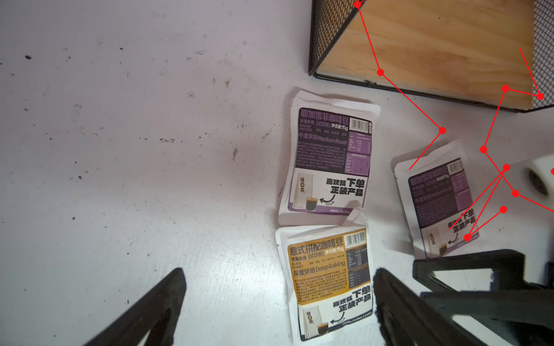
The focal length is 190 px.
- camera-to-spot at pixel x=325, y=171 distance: 18.9 cm
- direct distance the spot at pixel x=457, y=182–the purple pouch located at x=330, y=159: 16.2 cm
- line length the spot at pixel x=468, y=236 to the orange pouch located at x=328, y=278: 18.5 cm
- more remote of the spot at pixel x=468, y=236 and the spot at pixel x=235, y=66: the spot at pixel x=468, y=236
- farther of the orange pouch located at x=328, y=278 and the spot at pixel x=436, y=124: the spot at pixel x=436, y=124
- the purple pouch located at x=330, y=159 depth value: 18.9 cm
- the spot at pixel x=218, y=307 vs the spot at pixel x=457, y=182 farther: the spot at pixel x=457, y=182
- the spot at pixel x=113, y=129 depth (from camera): 16.6 cm
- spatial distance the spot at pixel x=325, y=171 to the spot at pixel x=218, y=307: 15.6 cm
